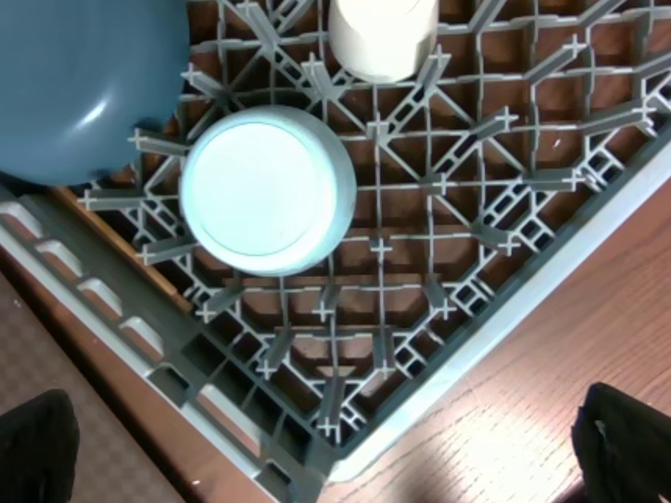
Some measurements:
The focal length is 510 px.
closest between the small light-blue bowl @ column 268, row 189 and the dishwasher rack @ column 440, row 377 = small light-blue bowl
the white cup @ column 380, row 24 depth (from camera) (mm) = 286
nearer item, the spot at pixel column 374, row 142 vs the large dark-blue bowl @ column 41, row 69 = large dark-blue bowl @ column 41, row 69
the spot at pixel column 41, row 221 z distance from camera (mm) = 357
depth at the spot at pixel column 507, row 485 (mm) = 421
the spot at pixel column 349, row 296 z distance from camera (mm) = 401
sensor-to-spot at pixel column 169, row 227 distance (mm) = 396
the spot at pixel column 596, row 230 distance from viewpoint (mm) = 367
